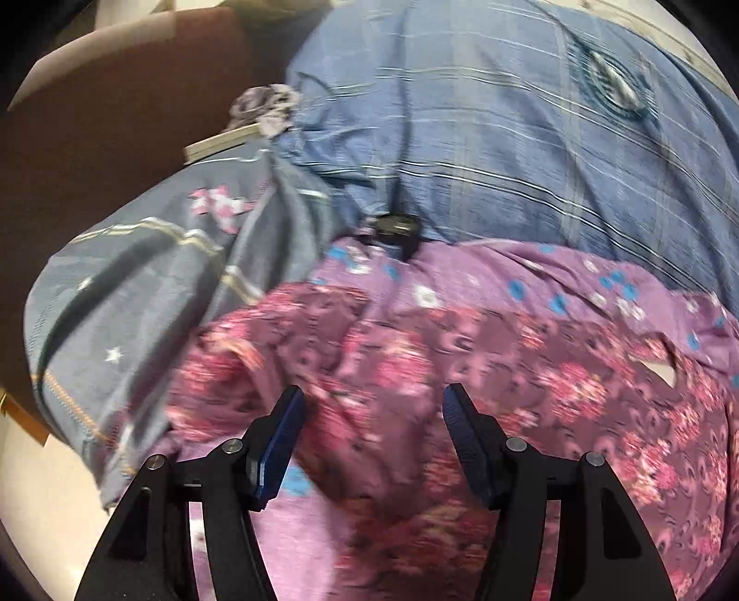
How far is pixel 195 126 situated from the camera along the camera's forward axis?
39.1 centimetres

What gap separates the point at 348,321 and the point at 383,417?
0.08 meters

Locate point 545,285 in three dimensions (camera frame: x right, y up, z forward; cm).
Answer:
(15.9, 2.7, 22.7)

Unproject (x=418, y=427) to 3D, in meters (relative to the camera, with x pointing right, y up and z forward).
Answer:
(0.031, -0.075, 0.179)

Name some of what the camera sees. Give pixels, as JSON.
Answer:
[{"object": "blue striped bedcover", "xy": [508, 138]}, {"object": "grey-blue star-print cloth", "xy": [138, 287]}, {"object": "brown headboard", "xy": [115, 115]}]

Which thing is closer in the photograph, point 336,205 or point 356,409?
point 356,409

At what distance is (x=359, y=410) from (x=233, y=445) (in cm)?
12.0

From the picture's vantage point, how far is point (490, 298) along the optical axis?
0.26 meters

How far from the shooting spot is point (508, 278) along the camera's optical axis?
0.792 ft

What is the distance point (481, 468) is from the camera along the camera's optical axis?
6.6 cm

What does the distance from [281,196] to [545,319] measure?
1.088 feet

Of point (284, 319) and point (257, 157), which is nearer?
point (284, 319)

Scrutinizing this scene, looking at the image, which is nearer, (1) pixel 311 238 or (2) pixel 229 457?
(2) pixel 229 457

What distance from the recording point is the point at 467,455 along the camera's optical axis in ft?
0.26

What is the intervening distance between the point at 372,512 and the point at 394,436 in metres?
0.05

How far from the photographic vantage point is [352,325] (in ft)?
0.75

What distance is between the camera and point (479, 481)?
0.214 ft

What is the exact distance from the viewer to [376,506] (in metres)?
0.14
